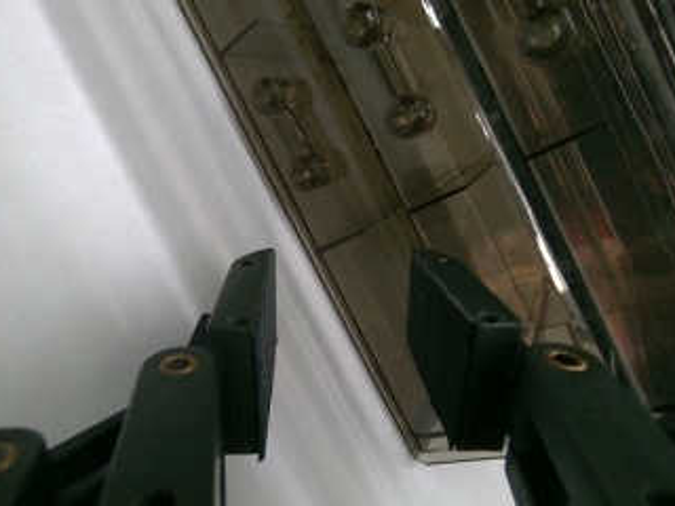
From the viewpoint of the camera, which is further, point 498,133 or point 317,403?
point 317,403

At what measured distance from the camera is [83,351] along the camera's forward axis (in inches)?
3.50

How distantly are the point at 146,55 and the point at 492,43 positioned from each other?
93mm

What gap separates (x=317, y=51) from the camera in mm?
130

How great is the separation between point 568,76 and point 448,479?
0.496 ft

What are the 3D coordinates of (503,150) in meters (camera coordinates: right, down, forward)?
(0.041, -0.026, 0.118)

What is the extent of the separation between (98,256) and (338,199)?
7.2cm

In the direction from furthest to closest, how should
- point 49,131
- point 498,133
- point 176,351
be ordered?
1. point 498,133
2. point 49,131
3. point 176,351

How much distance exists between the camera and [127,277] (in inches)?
4.00

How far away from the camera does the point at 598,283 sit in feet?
0.392

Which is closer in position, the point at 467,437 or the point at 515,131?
the point at 467,437

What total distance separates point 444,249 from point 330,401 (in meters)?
0.058

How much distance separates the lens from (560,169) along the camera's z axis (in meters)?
0.114

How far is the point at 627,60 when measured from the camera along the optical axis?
0.102 metres

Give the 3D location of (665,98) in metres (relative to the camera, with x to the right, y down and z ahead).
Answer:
(0.069, -0.033, 0.101)

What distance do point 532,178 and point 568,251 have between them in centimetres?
2.1

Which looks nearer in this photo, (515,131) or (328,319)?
(515,131)

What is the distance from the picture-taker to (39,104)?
9.7 cm

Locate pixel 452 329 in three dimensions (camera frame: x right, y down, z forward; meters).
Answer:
(0.019, 0.013, 0.078)

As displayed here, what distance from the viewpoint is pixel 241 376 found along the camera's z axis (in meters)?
0.070

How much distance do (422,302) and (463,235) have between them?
0.045 meters

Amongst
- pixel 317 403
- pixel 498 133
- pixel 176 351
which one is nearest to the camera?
pixel 176 351

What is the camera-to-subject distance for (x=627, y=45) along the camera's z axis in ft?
0.331
